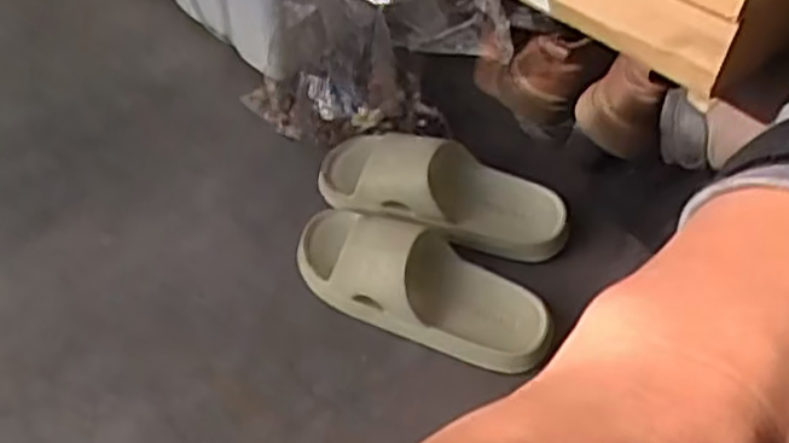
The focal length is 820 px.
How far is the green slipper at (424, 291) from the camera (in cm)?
81.0
